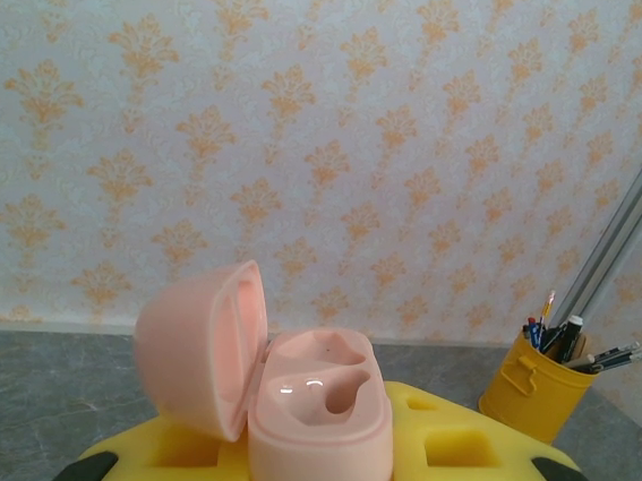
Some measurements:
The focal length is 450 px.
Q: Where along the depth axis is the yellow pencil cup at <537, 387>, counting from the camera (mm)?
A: Depth: 490 mm.
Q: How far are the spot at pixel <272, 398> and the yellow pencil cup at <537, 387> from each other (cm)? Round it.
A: approx 51 cm
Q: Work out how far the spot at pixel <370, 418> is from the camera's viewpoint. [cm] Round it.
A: Estimated at 6 cm.
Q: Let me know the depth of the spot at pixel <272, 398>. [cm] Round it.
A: Close to 7 cm.
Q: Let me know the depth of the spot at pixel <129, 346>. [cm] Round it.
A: Depth: 46 cm.
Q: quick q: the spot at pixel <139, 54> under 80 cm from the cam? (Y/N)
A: Y
